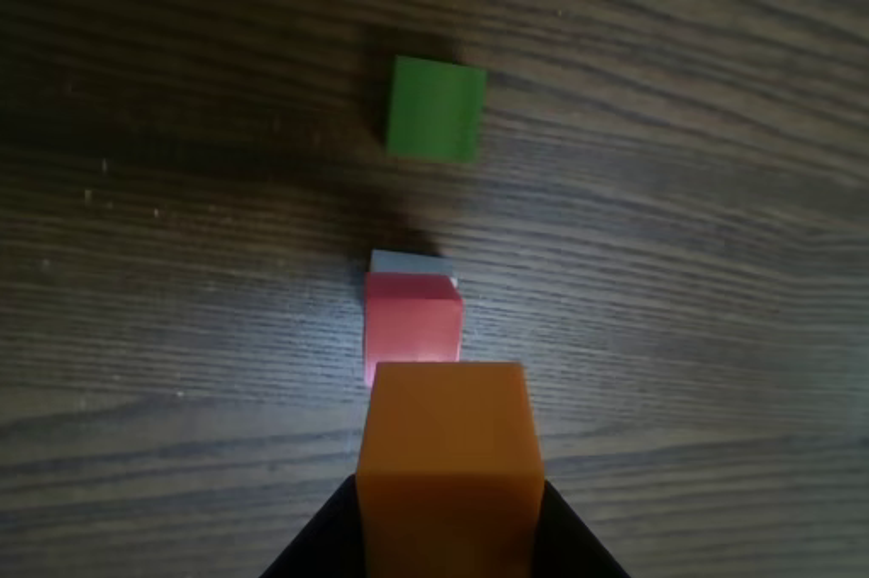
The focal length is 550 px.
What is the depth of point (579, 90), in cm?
18.7
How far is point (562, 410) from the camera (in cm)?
22.5
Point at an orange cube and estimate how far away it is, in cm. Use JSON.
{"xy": [448, 446], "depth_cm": 8.2}
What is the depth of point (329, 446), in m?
0.215
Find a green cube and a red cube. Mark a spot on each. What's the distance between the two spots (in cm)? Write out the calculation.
Green cube: pixel (434, 111), depth ≈ 15.6 cm
Red cube: pixel (415, 323), depth ≈ 14.7 cm
Gap across the image ≈ 6.0 cm
Depth gap = 15.6 - 14.7 = 0.9 cm
Distance = √(gap across the image² + depth gap²) = √(6.0² + 0.9²) = 6.1 cm
